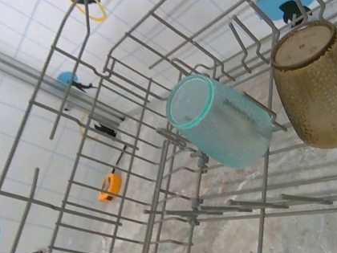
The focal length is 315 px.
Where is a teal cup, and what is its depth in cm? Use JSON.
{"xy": [220, 122], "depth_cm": 28.4}
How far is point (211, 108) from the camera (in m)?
0.27
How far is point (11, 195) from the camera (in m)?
0.36
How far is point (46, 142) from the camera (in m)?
0.76
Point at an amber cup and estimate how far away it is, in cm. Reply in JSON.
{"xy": [328, 84], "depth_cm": 21.6}
